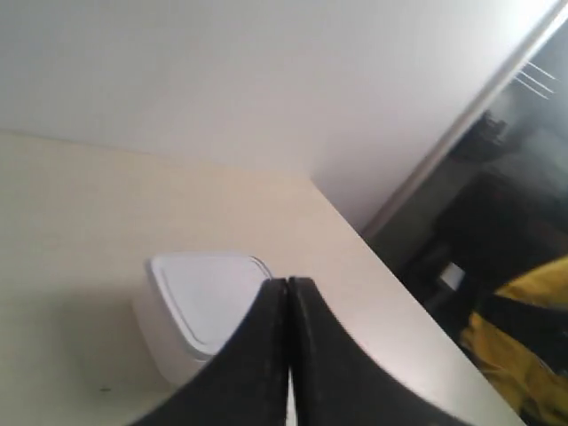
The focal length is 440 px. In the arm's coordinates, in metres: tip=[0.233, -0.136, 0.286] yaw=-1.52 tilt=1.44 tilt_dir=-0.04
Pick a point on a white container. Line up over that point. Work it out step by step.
White container: pixel (198, 296)
Spot straight below the gripper: below the image
Offset right in the image ≈ 0.072 m
Offset up in the image ≈ 0.271 m
Image right, in the arm's axes = (cos(yaw), sin(yaw)) = (cos(-1.52), sin(-1.52)) = (0.051, -0.999)
Image up, in the arm's axes = (-sin(yaw), cos(yaw)) = (0.999, 0.051)
Move = offset right * image right + offset up * image up = 0.072 * (0.051, -0.999) + 0.271 * (0.999, 0.051) = (0.274, -0.058) m
Target = tip + move = (0.233, -0.136) + (0.274, -0.058) = (0.507, -0.194) m
Distance to move = sqrt(0.274^2 + (-0.058)^2) = 0.280 m
Lined up before the move (within 0.02 m)? 0.280 >= 0.02, so no
